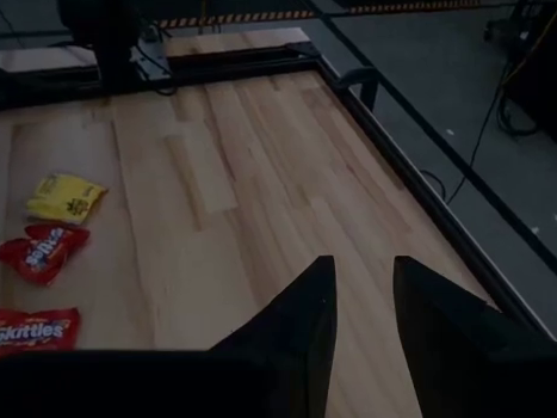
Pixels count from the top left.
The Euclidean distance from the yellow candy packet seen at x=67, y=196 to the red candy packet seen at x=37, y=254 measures 0.090 m.
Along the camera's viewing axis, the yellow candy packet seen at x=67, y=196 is 0.487 m out.
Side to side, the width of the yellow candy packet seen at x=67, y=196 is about 0.072 m.
